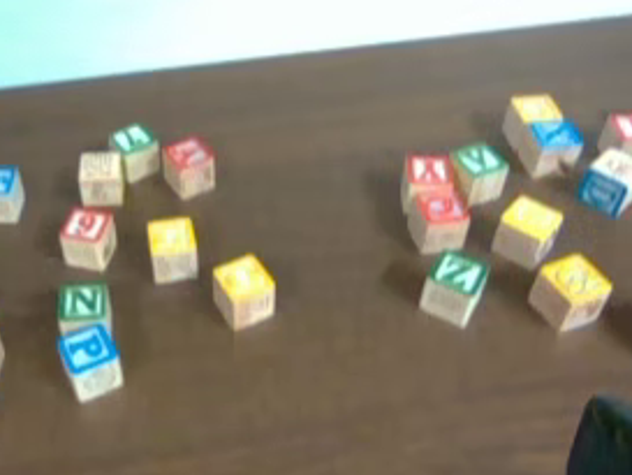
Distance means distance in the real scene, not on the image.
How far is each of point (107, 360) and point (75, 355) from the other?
2.0 centimetres

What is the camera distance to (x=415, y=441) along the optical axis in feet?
1.50

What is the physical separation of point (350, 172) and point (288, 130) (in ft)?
0.23

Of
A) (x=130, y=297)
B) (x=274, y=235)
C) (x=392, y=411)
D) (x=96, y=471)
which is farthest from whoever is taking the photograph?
(x=274, y=235)

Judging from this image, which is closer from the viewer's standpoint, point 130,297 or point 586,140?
point 130,297

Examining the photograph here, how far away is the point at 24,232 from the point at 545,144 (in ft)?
1.29

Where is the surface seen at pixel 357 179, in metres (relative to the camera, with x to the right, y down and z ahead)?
(0.030, -0.046, 0.604)

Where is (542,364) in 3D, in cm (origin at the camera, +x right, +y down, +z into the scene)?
(13.4, 7.7, 50.1)

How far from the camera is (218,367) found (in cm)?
47.5

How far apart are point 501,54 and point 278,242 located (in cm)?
31.7

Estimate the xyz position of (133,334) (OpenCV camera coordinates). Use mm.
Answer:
(-120, 64, 485)

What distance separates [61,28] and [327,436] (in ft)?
1.38

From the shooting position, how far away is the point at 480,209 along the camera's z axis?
588mm

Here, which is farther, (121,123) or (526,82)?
(526,82)

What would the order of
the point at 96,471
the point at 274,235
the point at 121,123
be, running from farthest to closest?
1. the point at 121,123
2. the point at 274,235
3. the point at 96,471

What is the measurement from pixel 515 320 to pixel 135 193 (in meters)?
0.28

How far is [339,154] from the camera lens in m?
0.62

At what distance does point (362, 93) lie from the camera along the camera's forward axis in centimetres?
68.1

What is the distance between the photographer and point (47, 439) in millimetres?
429

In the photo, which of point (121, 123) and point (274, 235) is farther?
point (121, 123)

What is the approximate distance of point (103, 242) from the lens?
506 millimetres

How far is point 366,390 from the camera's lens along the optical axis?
47.6cm

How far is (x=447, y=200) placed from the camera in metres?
0.55
